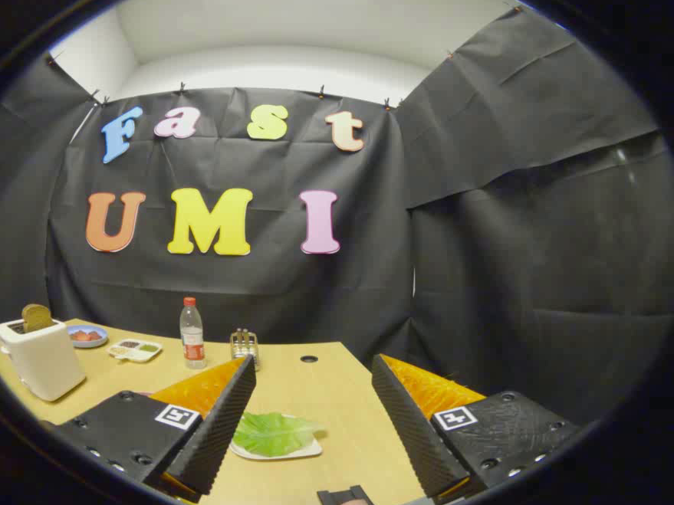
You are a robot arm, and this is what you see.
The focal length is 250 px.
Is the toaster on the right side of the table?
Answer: No, the toaster is on the left side of the table.
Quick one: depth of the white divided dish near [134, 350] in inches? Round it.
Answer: around 20 in
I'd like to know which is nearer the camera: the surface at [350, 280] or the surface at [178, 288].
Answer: the surface at [178, 288]
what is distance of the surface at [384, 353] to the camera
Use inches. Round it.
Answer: around 42 in
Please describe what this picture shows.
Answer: The picture shows a wide-angle view past two gripper fingers of a light wooden table holding a white toaster with bread, a plastic bottle, a metal rack, small dishes and a green leaf on a white plate, with colourful letters reading "Fast UMI" on a black curtain behind it.
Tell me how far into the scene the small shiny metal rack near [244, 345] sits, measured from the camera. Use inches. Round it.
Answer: around 23 in
